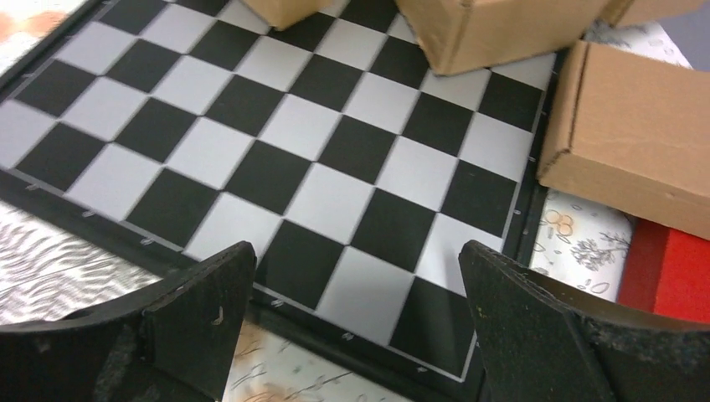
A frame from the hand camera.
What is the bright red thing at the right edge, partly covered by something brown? A red box or block
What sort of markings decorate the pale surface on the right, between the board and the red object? A floral print
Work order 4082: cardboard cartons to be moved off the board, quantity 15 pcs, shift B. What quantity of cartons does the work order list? 15 pcs
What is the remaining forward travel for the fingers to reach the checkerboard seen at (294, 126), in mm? 85 millimeters
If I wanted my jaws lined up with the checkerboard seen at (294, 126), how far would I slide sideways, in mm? left 36 millimeters
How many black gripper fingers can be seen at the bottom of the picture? Two
